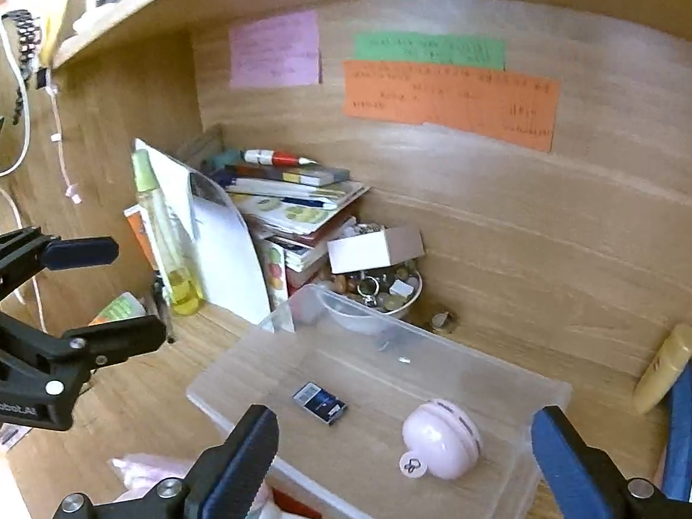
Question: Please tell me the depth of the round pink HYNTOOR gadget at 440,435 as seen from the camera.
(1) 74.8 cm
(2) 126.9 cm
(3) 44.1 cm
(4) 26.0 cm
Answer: (4) 26.0 cm

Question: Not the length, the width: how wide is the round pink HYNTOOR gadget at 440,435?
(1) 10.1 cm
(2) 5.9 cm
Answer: (2) 5.9 cm

